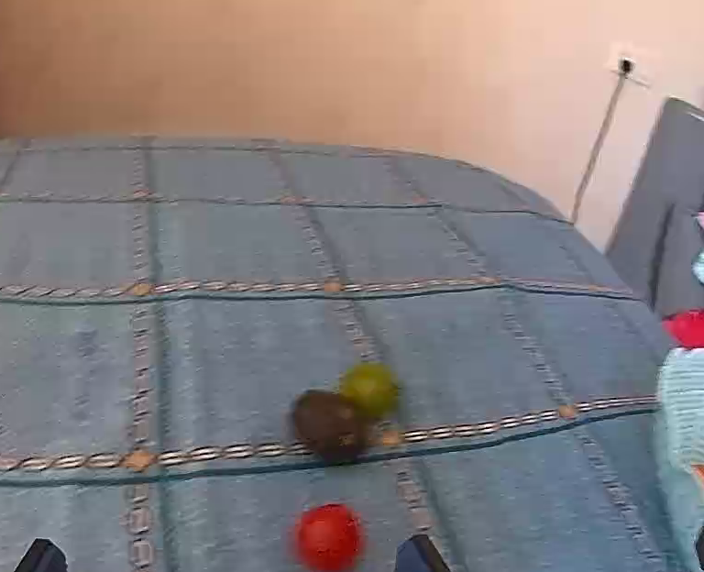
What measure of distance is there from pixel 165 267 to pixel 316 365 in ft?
0.41

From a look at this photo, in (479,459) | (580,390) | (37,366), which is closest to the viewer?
(37,366)

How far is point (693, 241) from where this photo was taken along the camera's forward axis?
4.582 feet

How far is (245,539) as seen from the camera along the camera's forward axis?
0.701 ft

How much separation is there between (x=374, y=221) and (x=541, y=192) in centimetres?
119.9

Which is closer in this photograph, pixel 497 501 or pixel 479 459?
pixel 497 501

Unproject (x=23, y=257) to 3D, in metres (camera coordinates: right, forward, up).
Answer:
(-0.213, 0.327, 0.027)

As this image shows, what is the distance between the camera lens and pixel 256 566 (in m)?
0.20

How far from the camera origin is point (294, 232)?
43.2 centimetres

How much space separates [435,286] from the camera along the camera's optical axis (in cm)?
40.9

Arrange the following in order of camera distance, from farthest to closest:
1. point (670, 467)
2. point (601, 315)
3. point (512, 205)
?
point (512, 205), point (601, 315), point (670, 467)

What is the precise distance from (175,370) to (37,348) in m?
0.08

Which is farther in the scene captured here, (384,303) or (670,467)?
(384,303)

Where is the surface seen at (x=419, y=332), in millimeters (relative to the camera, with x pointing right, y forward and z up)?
(44, 362, -29)

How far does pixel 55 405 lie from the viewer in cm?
24.0

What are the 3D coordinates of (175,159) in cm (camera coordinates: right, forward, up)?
(-16.3, 51.3, 12.6)

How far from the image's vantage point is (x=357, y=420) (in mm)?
260

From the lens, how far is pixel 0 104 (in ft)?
3.31

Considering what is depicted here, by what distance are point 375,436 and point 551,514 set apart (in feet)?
0.34

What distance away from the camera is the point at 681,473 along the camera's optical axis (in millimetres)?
222

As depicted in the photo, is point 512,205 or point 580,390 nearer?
point 580,390

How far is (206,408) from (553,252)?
1.220 ft

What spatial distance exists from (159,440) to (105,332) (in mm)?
83
